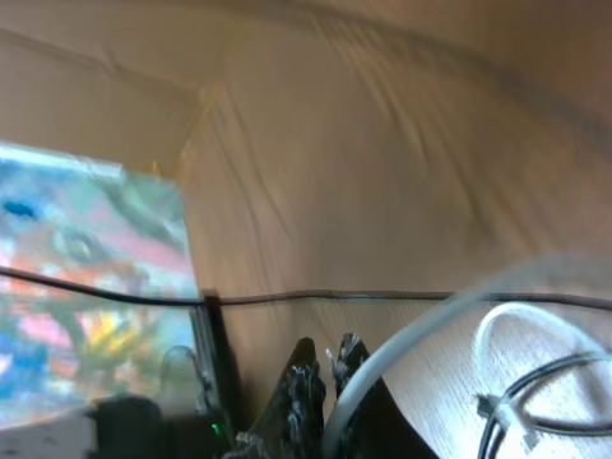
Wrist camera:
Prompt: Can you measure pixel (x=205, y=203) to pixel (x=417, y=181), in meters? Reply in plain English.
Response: The actual distance between pixel (x=205, y=203) and pixel (x=417, y=181) is close to 0.473 m.

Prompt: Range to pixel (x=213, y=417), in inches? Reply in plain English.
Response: Looking through the camera, pixel (x=213, y=417) is about 19.9 in away.

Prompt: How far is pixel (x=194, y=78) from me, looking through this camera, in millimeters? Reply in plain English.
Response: In this image, the depth of pixel (x=194, y=78) is roughly 768 mm.

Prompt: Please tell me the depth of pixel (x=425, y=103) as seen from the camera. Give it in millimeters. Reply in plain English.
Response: The distance between the lens and pixel (x=425, y=103) is 333 mm.

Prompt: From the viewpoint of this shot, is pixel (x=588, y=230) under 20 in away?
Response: Yes

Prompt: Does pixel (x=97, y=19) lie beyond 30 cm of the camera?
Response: Yes

